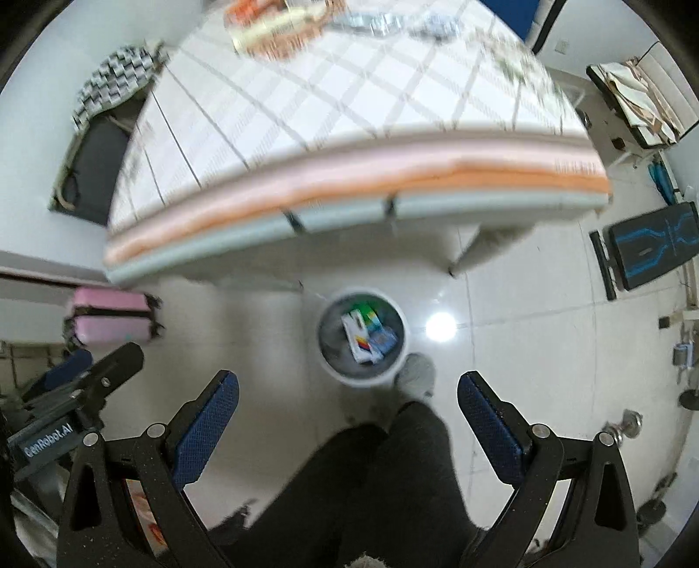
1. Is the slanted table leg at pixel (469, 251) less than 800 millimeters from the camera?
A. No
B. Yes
B
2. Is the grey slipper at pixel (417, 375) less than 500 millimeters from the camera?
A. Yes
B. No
B
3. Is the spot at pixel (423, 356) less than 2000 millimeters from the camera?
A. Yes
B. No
A
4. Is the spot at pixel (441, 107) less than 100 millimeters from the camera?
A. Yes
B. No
B
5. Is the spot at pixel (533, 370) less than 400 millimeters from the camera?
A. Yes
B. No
B
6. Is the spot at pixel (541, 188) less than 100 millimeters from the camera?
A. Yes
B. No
B
